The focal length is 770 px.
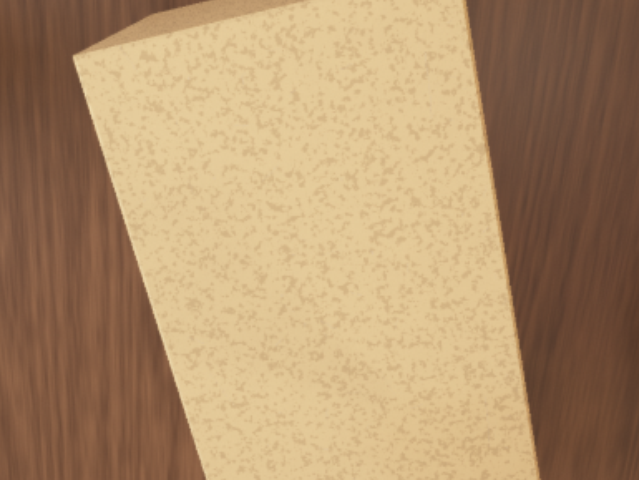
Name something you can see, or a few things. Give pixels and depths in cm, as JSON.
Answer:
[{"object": "box", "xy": [329, 273], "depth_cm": 16.9}]

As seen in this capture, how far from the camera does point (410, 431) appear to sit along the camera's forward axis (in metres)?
0.185

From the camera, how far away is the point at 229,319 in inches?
6.83

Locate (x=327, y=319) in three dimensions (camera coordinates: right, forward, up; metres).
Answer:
(0.002, 0.174, -0.018)

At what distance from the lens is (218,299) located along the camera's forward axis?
172mm

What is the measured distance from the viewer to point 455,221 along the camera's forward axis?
0.165m

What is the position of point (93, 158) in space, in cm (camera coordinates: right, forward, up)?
(-7.3, 24.4, 2.6)

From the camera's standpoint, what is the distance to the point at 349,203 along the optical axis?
163mm

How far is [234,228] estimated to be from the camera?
0.542 feet

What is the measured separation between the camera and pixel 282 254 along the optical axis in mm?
168

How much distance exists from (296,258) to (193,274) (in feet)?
0.076

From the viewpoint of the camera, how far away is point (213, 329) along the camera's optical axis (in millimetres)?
175
